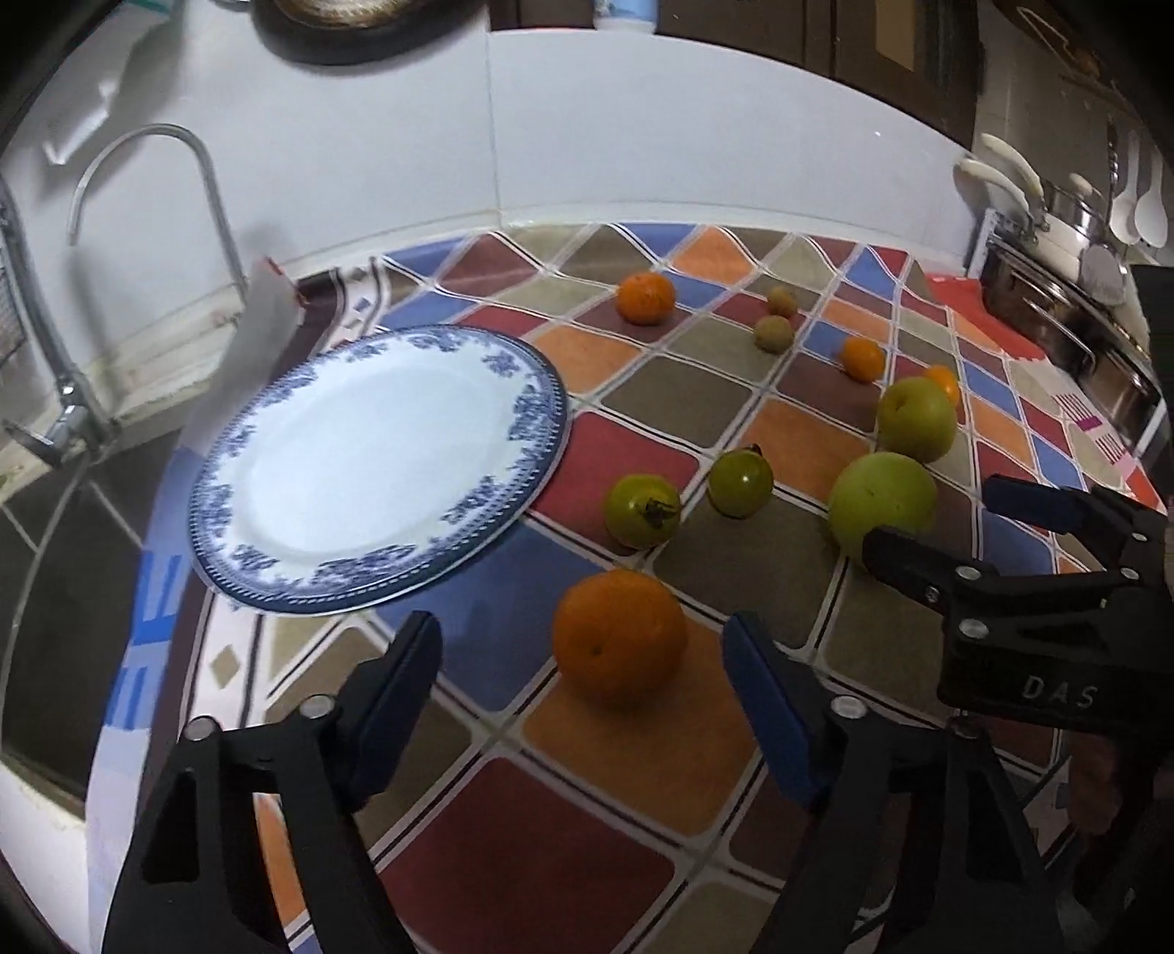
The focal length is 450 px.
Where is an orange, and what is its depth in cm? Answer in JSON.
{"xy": [621, 634], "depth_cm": 11.8}
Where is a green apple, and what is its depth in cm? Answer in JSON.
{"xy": [882, 488], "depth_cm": 14.3}
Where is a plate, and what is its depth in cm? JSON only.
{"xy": [376, 465], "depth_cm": 20.8}
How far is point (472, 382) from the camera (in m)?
0.25
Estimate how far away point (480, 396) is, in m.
0.24
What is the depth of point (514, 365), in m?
0.25
